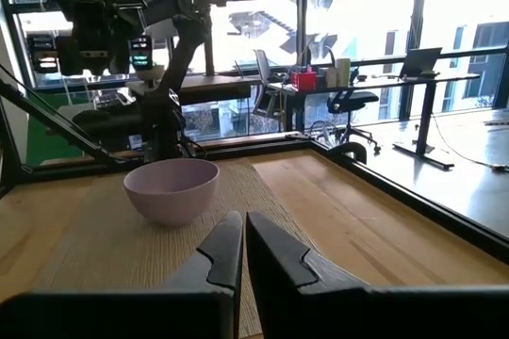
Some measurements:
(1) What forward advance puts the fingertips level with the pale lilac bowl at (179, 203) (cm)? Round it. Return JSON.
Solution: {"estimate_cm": 29}
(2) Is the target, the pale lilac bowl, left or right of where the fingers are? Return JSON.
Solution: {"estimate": "left"}
